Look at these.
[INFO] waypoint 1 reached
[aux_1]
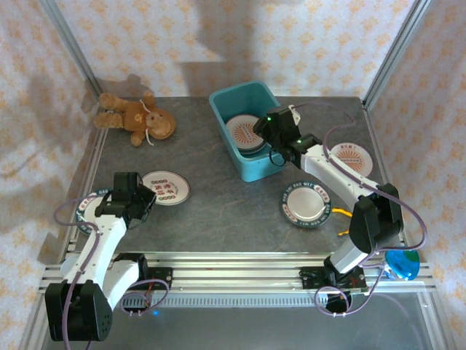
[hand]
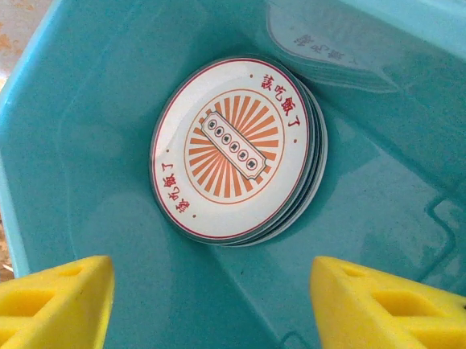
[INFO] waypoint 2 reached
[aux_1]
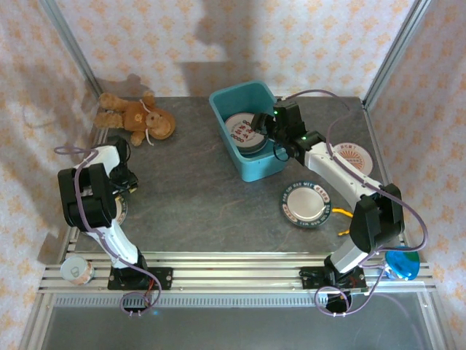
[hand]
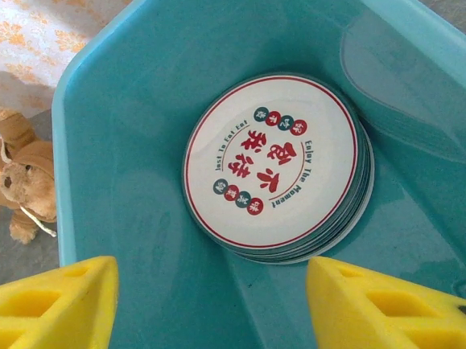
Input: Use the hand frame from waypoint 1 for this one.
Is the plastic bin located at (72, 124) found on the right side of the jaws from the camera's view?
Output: Nope.
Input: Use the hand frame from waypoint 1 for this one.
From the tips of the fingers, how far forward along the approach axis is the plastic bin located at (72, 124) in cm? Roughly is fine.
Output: 21 centimetres.
